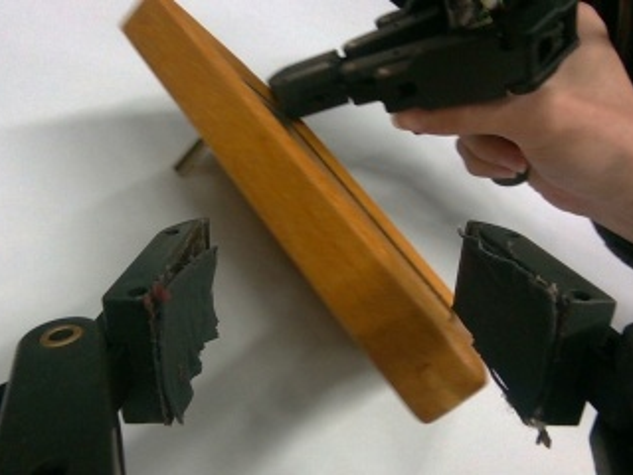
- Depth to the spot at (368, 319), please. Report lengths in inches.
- approx. 5.2 in
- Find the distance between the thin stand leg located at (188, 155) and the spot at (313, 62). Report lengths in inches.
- approx. 3.1 in
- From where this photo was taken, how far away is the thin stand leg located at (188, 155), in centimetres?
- approx. 21.8 cm
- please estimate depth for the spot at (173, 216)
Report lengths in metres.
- approx. 0.200 m
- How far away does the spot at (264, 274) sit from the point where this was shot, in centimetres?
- approx. 20.3 cm
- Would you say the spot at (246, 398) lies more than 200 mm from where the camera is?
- no
